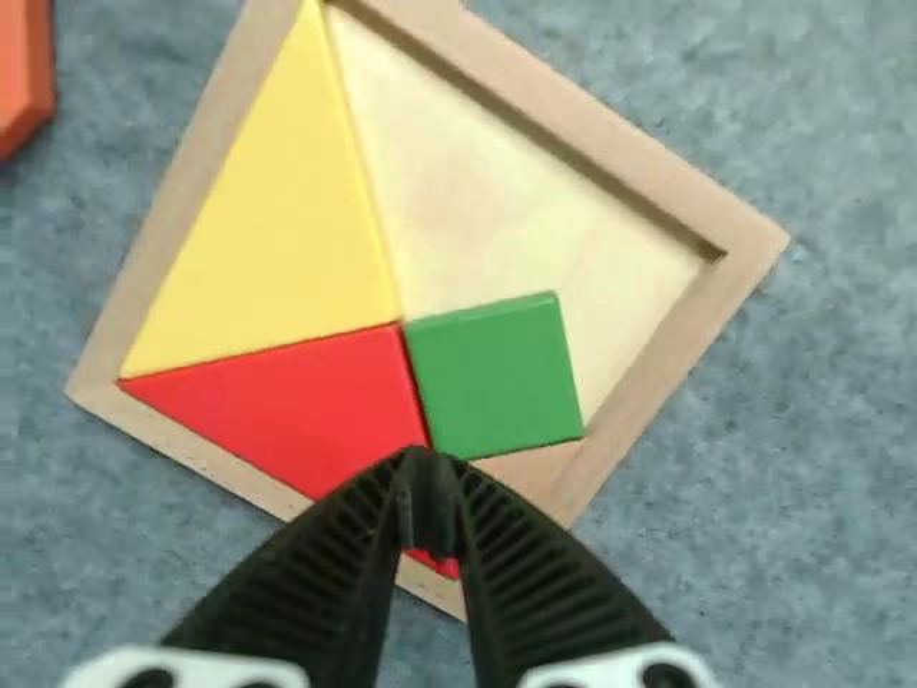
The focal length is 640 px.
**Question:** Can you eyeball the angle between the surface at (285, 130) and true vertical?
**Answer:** 89 deg

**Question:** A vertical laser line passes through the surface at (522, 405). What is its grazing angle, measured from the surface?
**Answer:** 89 deg

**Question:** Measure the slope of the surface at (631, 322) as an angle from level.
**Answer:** 0 deg

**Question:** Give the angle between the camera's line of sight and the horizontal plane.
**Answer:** 75 deg

